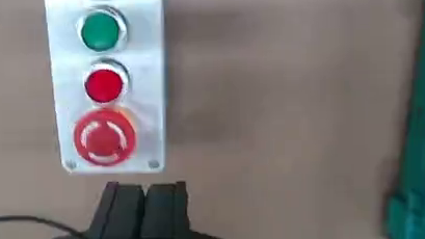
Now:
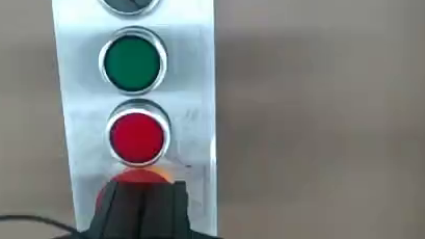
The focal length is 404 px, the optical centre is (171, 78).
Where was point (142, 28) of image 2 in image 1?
[108, 7]
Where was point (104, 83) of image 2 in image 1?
[80, 46]
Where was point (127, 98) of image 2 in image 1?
[97, 57]
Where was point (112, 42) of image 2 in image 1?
[86, 16]
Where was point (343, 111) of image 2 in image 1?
[271, 72]
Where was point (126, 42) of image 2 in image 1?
[96, 16]
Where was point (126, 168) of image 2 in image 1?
[97, 108]
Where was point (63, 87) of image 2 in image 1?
[52, 49]
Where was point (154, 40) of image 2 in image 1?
[116, 15]
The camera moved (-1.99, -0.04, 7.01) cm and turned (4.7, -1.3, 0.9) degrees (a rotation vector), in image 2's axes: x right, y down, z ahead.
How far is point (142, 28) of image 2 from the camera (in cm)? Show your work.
In image 1: (108, 7)
Lens distortion: small
Corrected for the turn = (108, 7) rotated by (-4.7, 1.3, -0.9) degrees = (117, 42)
Shift in x = 117 - 142 = -25 px
Pixels from centre = 117 - 171 = -54 px
Depth = (focal length · move right - pixels from centre · move ahead) / shift = (404 · (-1.99) - (-54) · 7.01) / (-25) = (-803.96 - (-378.54)) / (-25) = -425.42 / (-25) = 17.0 cm
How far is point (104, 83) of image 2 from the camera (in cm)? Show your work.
In image 1: (80, 46)
Lens distortion: small
Corrected for the turn = (80, 46) rotated by (-4.7, 1.3, -0.9) degrees = (90, 81)
Shift in x = 90 - 104 = -14 px
Pixels from centre = 90 - 171 = -81 px
Depth = (focal length · move right - pixels from centre · move ahead) / shift = (404 · (-1.99) - (-81) · 7.01) / (-14) = (-803.96 - (-567.81)) / (-14) = -236.15 / (-14) = 16.9 cm
